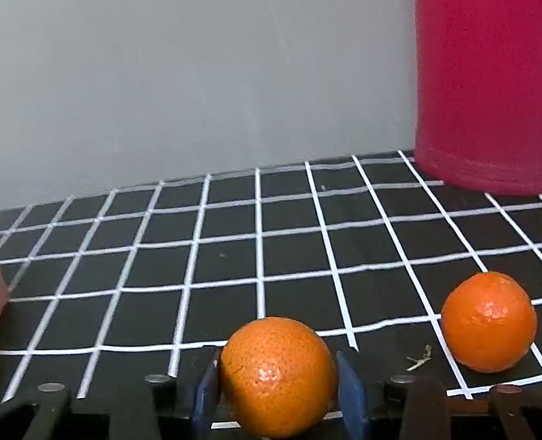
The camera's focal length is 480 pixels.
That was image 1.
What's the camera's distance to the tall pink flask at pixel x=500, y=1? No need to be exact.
I'd say 25 cm.

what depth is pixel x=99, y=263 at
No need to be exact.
The camera is 28 cm from pixel x=99, y=263.

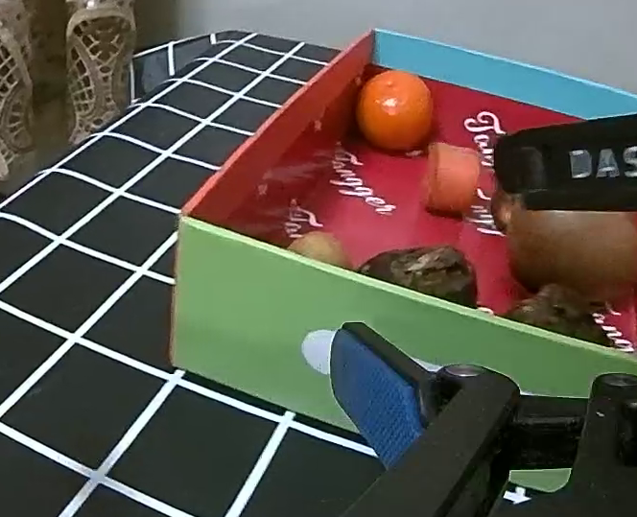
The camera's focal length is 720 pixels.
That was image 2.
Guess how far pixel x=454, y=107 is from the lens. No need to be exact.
40 cm from the camera.

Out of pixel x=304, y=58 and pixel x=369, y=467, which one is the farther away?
Pixel x=304, y=58 is further.

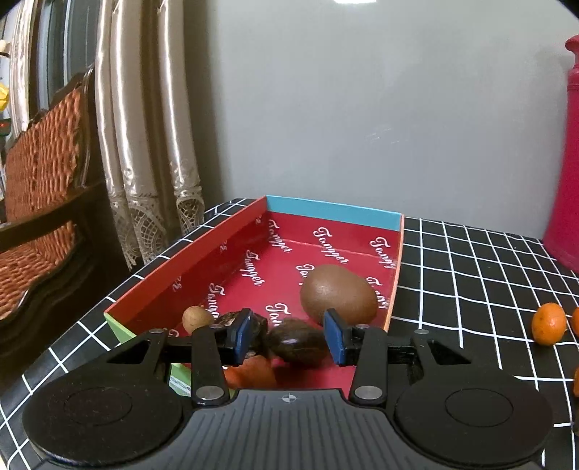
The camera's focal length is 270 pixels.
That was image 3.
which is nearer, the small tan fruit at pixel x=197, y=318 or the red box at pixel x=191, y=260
It looks like the small tan fruit is nearer.

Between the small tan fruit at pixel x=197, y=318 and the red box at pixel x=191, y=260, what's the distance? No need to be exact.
My estimate is 6 cm.

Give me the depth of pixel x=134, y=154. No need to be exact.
It's about 43 cm away.

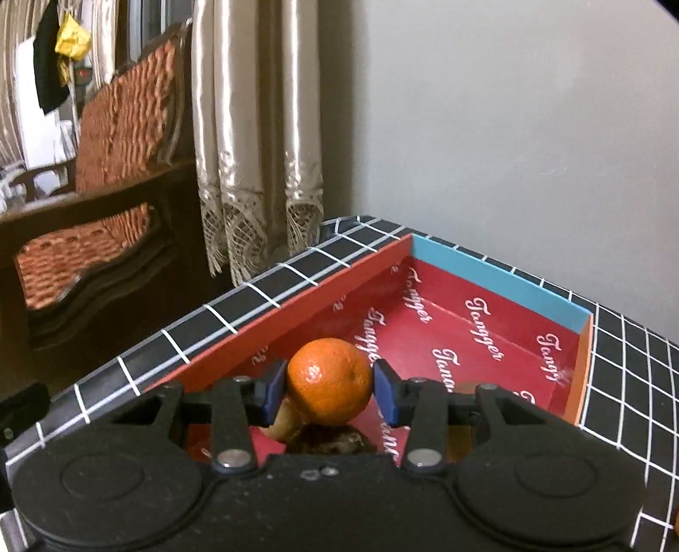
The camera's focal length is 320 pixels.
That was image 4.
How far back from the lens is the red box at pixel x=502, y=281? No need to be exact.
Estimated at 23 cm.

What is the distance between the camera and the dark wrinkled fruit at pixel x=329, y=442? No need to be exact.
About 14 cm.

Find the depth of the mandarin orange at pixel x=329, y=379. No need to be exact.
Around 11 cm.

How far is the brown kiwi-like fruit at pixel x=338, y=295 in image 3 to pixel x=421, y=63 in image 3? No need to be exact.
Just about 39 cm.

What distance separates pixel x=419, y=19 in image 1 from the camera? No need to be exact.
It's about 31 cm away.

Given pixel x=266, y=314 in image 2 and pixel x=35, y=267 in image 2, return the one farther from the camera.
I think pixel x=35, y=267 in image 2.

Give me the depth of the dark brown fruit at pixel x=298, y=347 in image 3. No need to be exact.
About 16 cm.

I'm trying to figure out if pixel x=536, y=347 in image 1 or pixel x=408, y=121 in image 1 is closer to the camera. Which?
It's pixel x=536, y=347 in image 1.

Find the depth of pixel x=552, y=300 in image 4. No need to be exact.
Estimated at 20 cm.

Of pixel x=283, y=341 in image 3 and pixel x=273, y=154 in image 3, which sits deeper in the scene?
I'd go with pixel x=273, y=154 in image 3.

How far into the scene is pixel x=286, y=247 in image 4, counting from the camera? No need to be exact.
Looks like 55 cm.

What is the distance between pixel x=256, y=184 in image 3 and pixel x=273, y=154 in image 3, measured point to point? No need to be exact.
Approximately 8 cm.

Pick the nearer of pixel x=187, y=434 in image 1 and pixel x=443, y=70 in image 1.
That would be pixel x=187, y=434 in image 1.

